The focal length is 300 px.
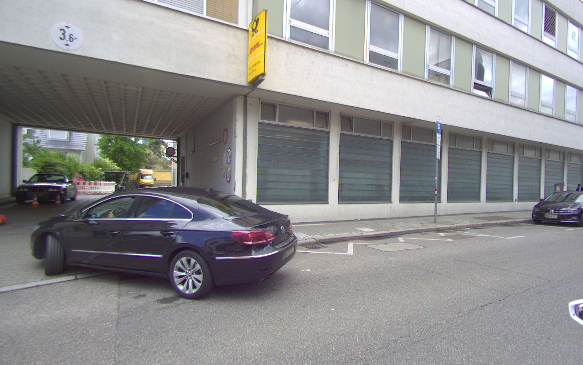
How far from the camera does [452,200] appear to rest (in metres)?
15.3

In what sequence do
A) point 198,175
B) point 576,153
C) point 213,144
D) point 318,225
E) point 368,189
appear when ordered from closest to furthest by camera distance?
point 318,225 < point 213,144 < point 368,189 < point 198,175 < point 576,153

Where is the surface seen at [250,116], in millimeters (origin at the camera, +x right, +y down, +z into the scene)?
(-1401, -2139, 9795)

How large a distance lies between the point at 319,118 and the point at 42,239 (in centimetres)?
874

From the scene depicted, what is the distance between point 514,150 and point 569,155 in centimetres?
812

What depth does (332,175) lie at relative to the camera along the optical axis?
11.5 m

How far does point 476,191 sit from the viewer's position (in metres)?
16.4

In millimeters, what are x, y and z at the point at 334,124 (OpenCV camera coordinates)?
(1551, -2219, 11423)

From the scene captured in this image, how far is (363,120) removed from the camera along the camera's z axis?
1322cm

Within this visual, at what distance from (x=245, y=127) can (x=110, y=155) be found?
128ft

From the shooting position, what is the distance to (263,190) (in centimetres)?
1019

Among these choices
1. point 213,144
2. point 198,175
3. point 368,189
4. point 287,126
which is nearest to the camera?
point 287,126

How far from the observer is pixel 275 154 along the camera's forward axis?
34.1 feet

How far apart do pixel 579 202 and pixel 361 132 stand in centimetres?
967

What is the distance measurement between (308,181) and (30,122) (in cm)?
1600

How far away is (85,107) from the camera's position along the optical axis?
1236cm

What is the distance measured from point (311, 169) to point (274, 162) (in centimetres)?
151

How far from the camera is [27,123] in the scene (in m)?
16.2

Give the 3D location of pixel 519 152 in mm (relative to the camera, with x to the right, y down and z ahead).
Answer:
(13873, -1910, 18404)

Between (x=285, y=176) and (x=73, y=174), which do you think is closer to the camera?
(x=285, y=176)

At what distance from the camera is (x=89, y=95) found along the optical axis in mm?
10406

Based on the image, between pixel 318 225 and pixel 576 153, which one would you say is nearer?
pixel 318 225

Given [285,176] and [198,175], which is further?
[198,175]
